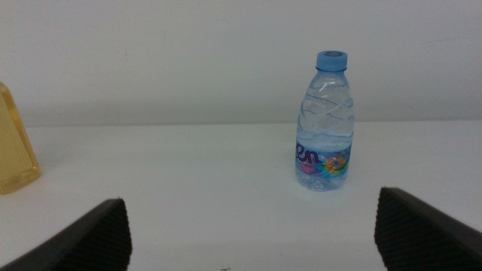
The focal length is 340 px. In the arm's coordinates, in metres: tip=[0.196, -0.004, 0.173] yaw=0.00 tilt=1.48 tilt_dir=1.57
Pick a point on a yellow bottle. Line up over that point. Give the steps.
Yellow bottle: pixel (15, 143)
Spot straight below the gripper: below the picture
Gap right in the picture ≈ -0.298 m
Gap up in the picture ≈ 0.300 m
Picture right, in the arm's axes = (cos(yaw), sin(yaw)) = (cos(0.00), sin(0.00)) = (1.000, 0.000)
Picture up, in the arm's axes = (-sin(yaw), cos(yaw)) = (0.000, 1.000)
Move = gap right · picture right + gap up · picture up = -0.298 · (1.000, 0.000) + 0.300 · (0.000, 1.000) = (-0.298, 0.300) m
New position = tip + move = (0.196, -0.004) + (-0.298, 0.300) = (-0.102, 0.296) m
Length of the move = √((-0.298)² + 0.300²) = 0.423 m
Lined up to begin with (within 0.02 m)? 0.423 ≥ 0.02, so no
